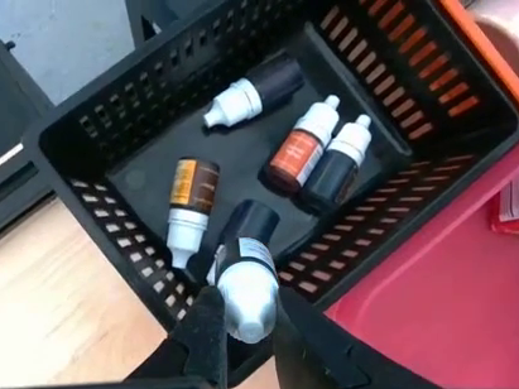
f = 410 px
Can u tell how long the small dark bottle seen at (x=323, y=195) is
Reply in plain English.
Probably 5.0 cm.

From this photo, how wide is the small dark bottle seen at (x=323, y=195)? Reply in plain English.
Approximately 1.7 cm.

